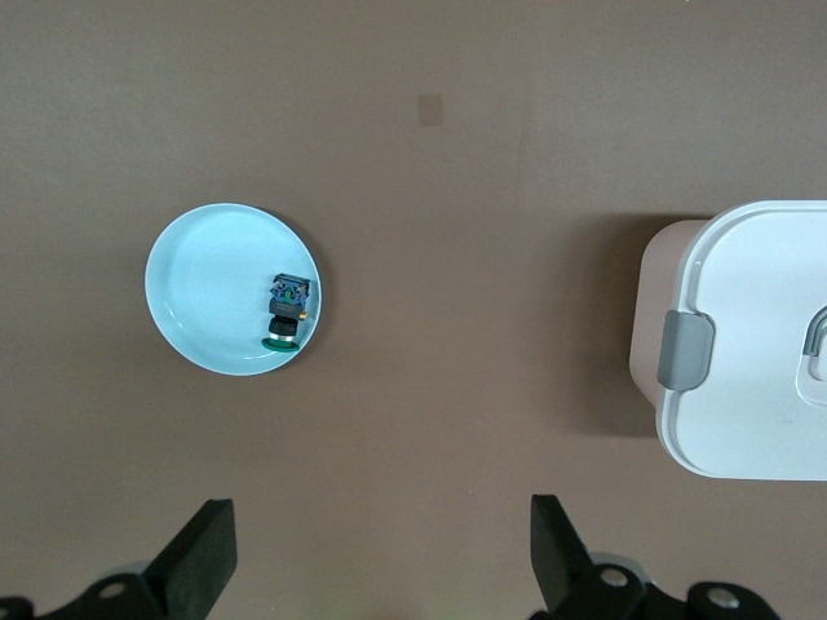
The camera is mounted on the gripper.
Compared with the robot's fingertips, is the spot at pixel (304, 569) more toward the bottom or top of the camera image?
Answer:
Bottom.
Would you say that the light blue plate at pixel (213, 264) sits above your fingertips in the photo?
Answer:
Yes.
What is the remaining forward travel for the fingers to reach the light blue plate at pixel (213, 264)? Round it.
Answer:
38 centimetres.
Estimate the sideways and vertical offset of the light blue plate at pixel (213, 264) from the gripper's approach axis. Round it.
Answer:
Left: 21 centimetres and up: 8 centimetres.
